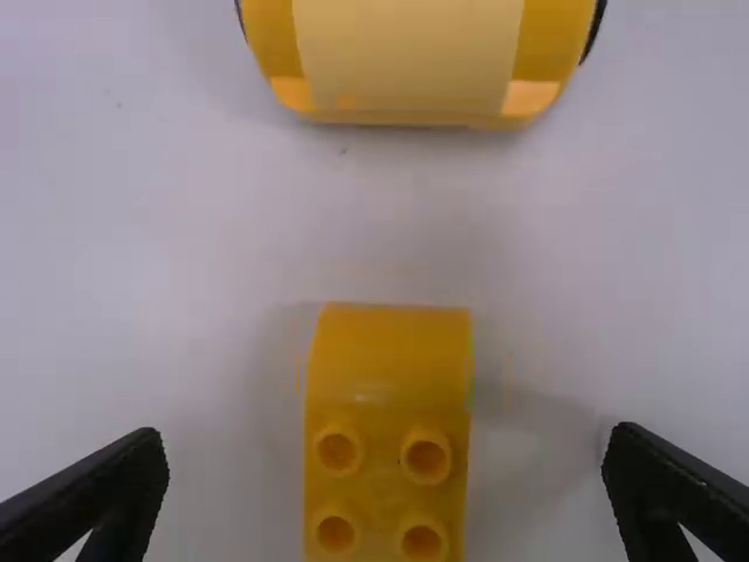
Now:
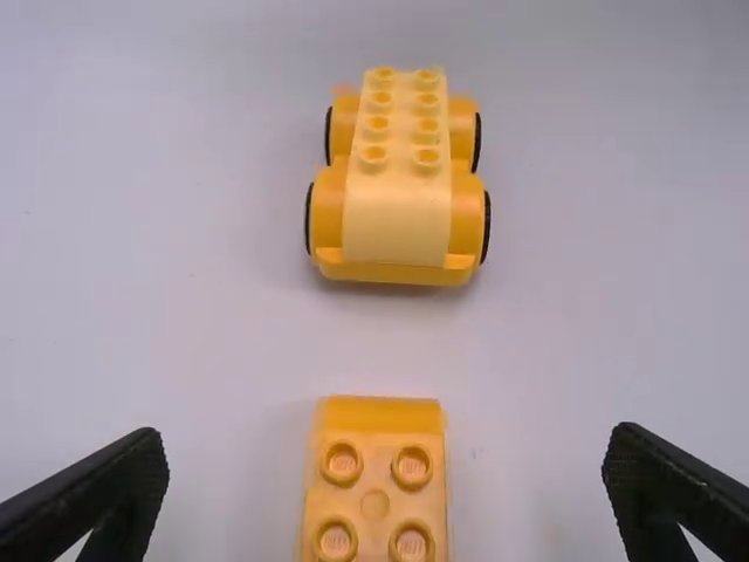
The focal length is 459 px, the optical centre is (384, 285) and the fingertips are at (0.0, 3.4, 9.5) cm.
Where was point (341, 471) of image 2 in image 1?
[341, 452]
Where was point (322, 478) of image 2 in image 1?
[321, 459]
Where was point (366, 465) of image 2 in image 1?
[369, 448]
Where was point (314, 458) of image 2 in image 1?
[310, 432]
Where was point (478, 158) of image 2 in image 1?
out of view
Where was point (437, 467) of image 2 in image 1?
[452, 457]
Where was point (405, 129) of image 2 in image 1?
out of view
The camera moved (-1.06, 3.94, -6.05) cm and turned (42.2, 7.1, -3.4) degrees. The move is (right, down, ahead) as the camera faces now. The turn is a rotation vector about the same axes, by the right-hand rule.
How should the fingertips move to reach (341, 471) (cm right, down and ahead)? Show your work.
Match in image 1: (341, 452)
Lens distortion: small
With the camera's turn undone = (341, 452) rotated by (-42.2, -7.1, 3.4) degrees = (164, 1170)
Parallax in y = 1170 - 471 = 699 px
Pixels from centre = 1170 - 285 = 885 px
Depth = (focal length · move down - pixels from centre · move ahead) / parallax = (459 · 3.94 - 885 · (-6.05)) / 699 = (1808.46 - (-5354.25)) / 699 = 7162.71 / 699 = 10.2 cm
Right of the camera = (x - centre x) · depth / focal length = (341 - 384) · 10.2 / 459 = -1.0 cm
Down from the camera = (y - centre y) · depth / focal length = (471 - 285) · 10.2 / 459 = 4.1 cm
From the fingertips = (right, down, depth) - fingertips = (-1.0, 4.1, 10.2) - (0.0, 3.4, 9.5) = (-1.0, 0.7, 0.7) cm
Is that point where the fingertips would close? yes
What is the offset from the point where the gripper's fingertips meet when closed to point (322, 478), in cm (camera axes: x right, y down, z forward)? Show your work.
Match in image 1: (321, 459)
Lens distortion: small
With the camera's turn undone = (321, 459) rotated by (-42.2, -7.1, 3.4) degrees = (115, 1204)
Parallax in y = 1204 - 478 = 726 px
Pixels from centre = 1204 - 285 = 919 px
Depth = (focal length · move down - pixels from centre · move ahead) / parallax = (459 · 3.94 - 919 · (-6.05)) / 726 = (1808.46 - (-5559.95)) / 726 = 7368.41 / 726 = 10.1 cm
Right of the camera = (x - centre x) · depth / focal length = (322 - 384) · 10.1 / 459 = -1.4 cm
Down from the camera = (y - centre y) · depth / focal length = (478 - 285) · 10.1 / 459 = 4.2 cm
From the fingertips = (right, down, depth) - fingertips = (-1.4, 4.2, 10.1) - (0.0, 3.4, 9.5) = (-1.4, 0.8, 0.6) cm
Is that point where the fingertips would close? maybe
